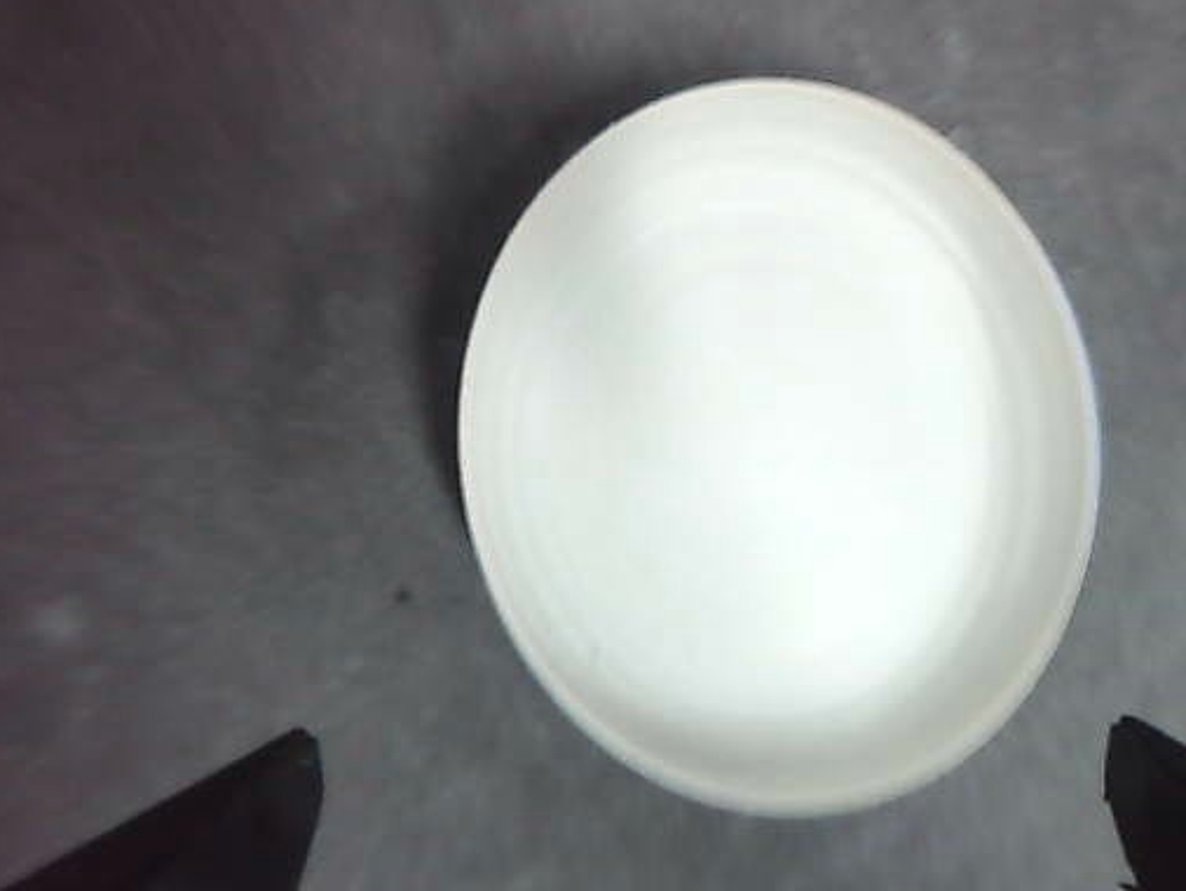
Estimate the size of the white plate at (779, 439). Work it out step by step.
Actual size ≈ 20.7 cm
Opposite edges: (757, 81), (800, 814)
Apparent size = sqrt((800 - 757)^2 + (814 - 81)^2) = 734 px
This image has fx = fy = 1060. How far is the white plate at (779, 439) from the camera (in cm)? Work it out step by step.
Depth = focal length * actual size / apparent size = 1060 * 20.7 / 734 = 29.9 cm
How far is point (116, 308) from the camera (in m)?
0.265
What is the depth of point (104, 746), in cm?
26.3
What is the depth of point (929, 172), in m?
0.326
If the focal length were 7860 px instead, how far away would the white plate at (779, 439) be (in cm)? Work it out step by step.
Depth = focal length * actual size / apparent size = 7860 * 20.7 / 734 = 221.7 cm
